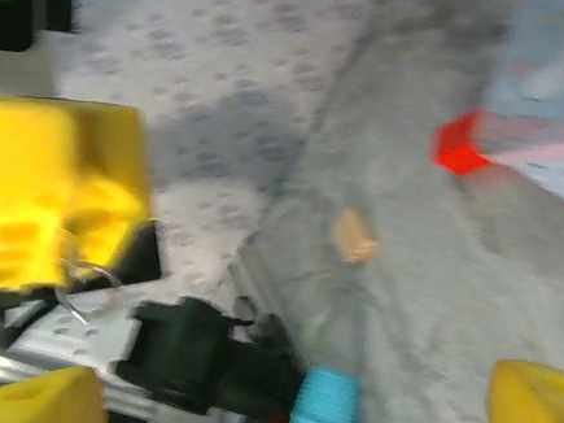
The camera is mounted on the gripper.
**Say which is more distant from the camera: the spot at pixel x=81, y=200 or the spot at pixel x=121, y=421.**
Farther: the spot at pixel x=121, y=421

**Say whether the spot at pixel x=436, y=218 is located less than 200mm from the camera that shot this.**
nope

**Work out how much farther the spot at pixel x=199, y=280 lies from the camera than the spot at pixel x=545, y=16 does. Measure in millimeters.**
Estimated 516mm.

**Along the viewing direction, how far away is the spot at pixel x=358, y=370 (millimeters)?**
Approximately 399mm.

